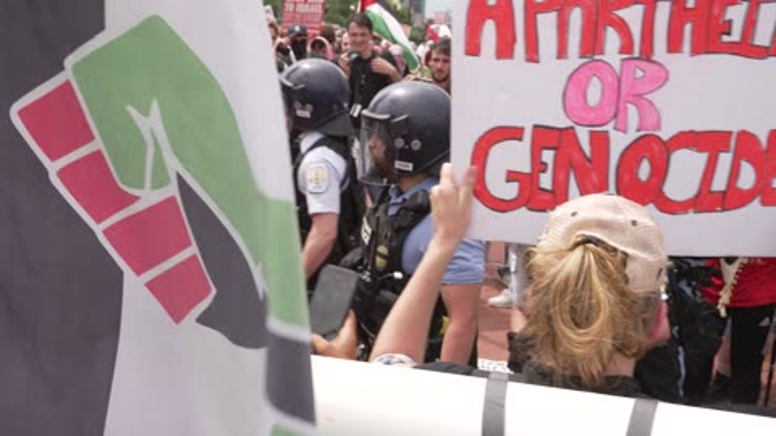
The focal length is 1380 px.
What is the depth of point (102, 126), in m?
1.77
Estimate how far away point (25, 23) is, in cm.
176.0
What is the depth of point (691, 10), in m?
3.09
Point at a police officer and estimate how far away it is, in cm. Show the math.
Location: (406, 212)
Edges: (393, 86), (435, 357)
Size in the image = sqrt((435 - 393)^2 + (357 - 86)^2) = 274 px
True size: about 74.5 cm
Depth = focal length * true size / size in the image = 1380 * 74.5 / 274 = 375.2 cm
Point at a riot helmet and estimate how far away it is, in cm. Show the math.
Location: (404, 131)
Edges: (367, 181), (435, 86)
Size in the image = sqrt((435 - 367)^2 + (181 - 86)^2) = 117 px
True size: about 32.4 cm
Depth = focal length * true size / size in the image = 1380 * 32.4 / 117 = 382.2 cm
